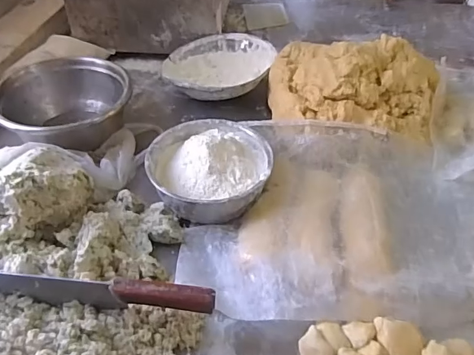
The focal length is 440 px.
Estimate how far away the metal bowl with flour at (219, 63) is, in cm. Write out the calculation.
Edges: (162, 65), (271, 65)
True size ≈ 23.2 cm
Size in pixels = 271 - 162 = 109 px
Depth = focal length · true size / size in pixels = 440 · 23.2 / 109 = 93.7 cm
